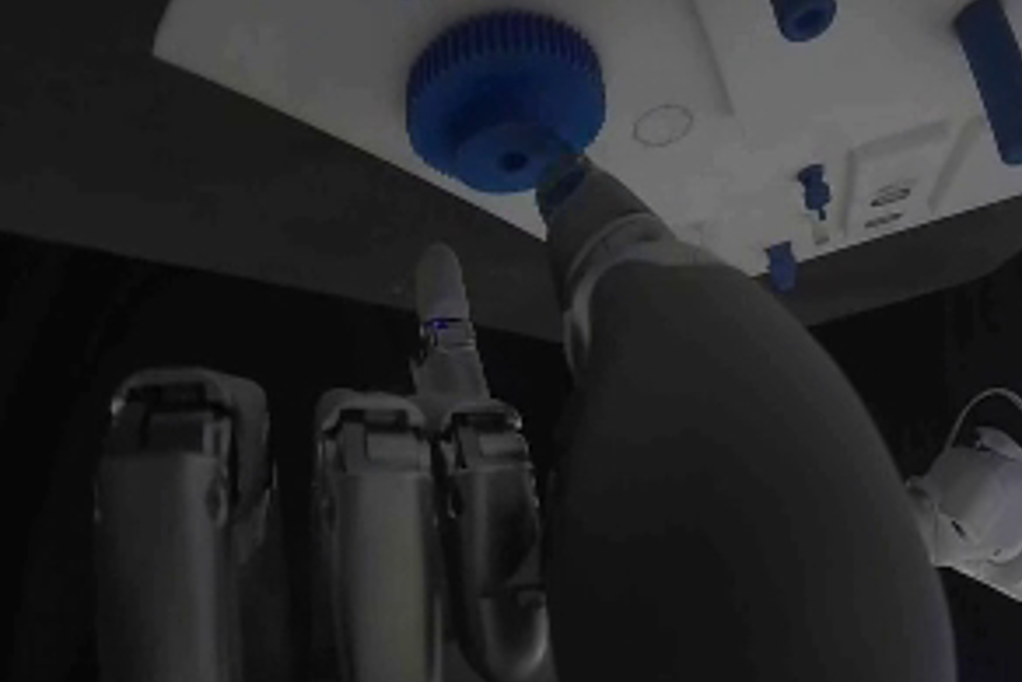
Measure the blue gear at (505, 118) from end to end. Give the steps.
Actual span ≈ 4.4 cm
Edges: (505, 12), (505, 190)
Apparent span = 190 - 12 = 178 px
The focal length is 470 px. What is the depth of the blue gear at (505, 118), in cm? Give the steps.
Depth = focal length * actual span / apparent span = 470 * 4.4 / 178 = 11.6 cm
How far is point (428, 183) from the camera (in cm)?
18.8
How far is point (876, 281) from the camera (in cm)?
47.3
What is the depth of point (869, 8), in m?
0.095
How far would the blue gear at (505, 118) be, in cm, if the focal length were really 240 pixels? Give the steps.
Depth = focal length * actual span / apparent span = 240 * 4.4 / 178 = 5.9 cm
